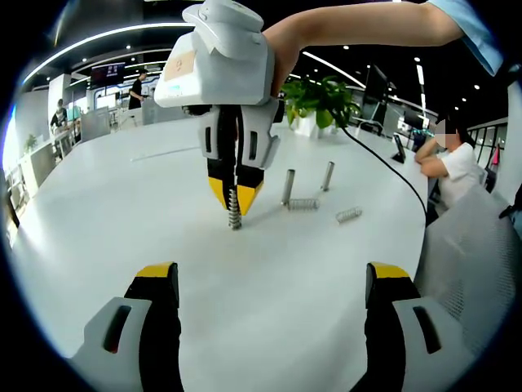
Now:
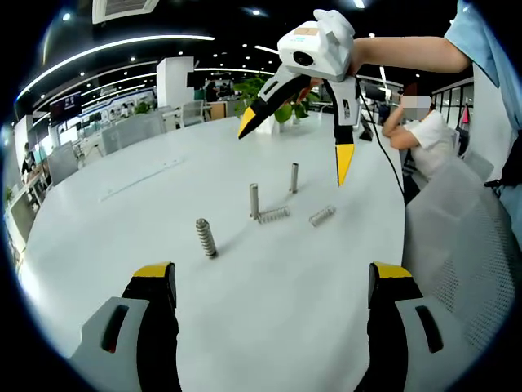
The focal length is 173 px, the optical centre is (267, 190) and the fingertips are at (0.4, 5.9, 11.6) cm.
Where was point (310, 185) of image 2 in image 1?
[341, 188]
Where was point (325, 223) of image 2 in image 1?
[349, 222]
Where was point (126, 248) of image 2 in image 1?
[146, 209]
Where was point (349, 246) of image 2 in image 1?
[369, 247]
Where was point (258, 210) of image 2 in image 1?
[289, 196]
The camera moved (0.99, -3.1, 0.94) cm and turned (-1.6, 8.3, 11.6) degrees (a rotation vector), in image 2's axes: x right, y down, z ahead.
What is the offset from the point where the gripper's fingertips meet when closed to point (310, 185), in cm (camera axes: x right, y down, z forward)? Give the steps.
In image 1: (341, 188)
Lens distortion: too large to triangulate
Depth ≈ 35.5 cm
Right of the camera = (x - centre x) * depth / focal length = (310 - 267) * 35.5 / 173 = 8.8 cm
Down from the camera = (y - centre y) * depth / focal length = (185 - 190) * 35.5 / 173 = -1.0 cm
Offset = (right, down, depth) - fingertips = (8.8, -1.0, 35.5) - (0.4, 5.9, 11.6) = (8.4, -6.9, 23.9) cm
Is that point where the fingertips would close? no
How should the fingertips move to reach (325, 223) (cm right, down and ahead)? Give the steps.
In image 1: (349, 222)
Lens distortion: small
Without the rotation = (349, 222) rotated by (1.6, -8.3, -11.6) degrees = (324, 202)
Disparity in y = 202 - 223 = -21 px
Pixels from centre = 202 - 190 = 12 px
Depth = (focal length * move down - pixels from centre * move ahead) / disparity = (173 * (-3.1) - 12 * 0.94) / (-21) = (-536.3 - 11.28) / (-21) = -547.58 / (-21) = 26.1 cm
Right of the camera ≈ 9.0 cm
Down from the camera ≈ 5.1 cm
Offset = (right, down, depth) - fingertips = (9.0, 5.1, 26.1) - (0.4, 5.9, 11.6) = (8.6, -0.8, 14.5) cm
Is that point where the fingertips would close? no
